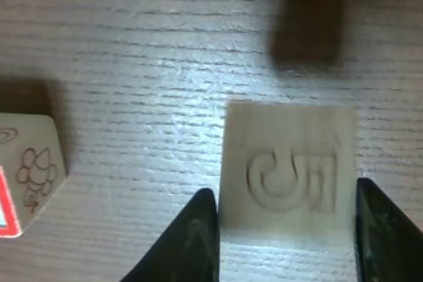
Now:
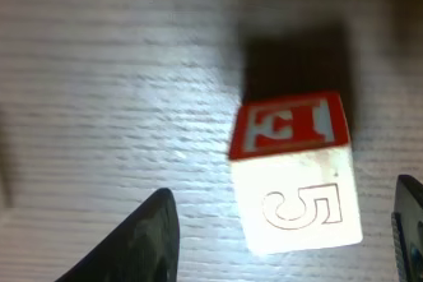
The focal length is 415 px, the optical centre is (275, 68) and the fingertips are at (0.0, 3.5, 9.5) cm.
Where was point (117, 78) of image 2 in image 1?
[169, 61]
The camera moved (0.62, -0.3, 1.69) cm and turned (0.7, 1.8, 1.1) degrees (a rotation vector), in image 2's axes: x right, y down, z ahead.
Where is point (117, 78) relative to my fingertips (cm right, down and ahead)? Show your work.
In image 1: (169, 61)
Lens distortion: small
With the camera's turn undone = (169, 61) rotated by (-0.7, -1.8, -1.1) degrees = (155, 68)
Disparity in x = 155 - 117 = 38 px
Pixels from centre = 155 - 275 = -120 px
Depth = (focal length · move right - pixels from centre · move ahead) / disparity = (415 · 0.62 - (-120) · 1.69) / 38 = (257.3 - (-202.8)) / 38 = 460.1 / 38 = 12.1 cm
Right of the camera = (x - centre x) · depth / focal length = (117 - 275) · 12.1 / 415 = -4.6 cm
Down from the camera = (y - centre y) · depth / focal length = (78 - 68) · 12.1 / 415 = 0.3 cm
Offset = (right, down, depth) - fingertips = (-4.6, 0.3, 12.1) - (0.0, 3.5, 9.5) = (-4.6, -3.2, 2.6) cm
Is that point where the fingertips would close? no
